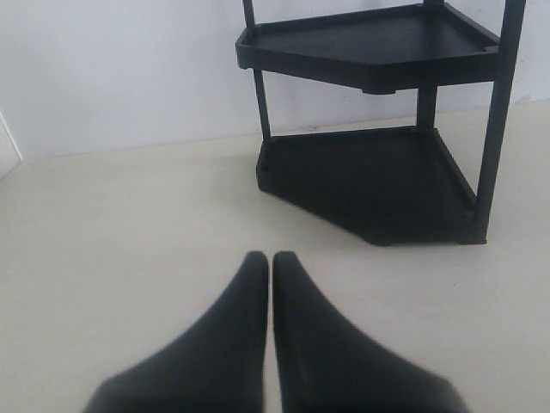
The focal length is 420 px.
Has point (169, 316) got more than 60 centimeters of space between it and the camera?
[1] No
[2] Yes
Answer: [1] No
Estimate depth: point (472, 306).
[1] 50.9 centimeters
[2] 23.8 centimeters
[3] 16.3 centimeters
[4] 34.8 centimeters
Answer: [4] 34.8 centimeters
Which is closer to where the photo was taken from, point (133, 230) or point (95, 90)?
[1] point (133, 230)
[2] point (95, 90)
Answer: [1] point (133, 230)
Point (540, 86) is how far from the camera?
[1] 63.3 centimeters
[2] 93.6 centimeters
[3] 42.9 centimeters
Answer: [1] 63.3 centimeters
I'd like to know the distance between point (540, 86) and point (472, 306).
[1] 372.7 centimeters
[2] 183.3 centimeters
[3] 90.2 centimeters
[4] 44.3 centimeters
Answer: [4] 44.3 centimeters
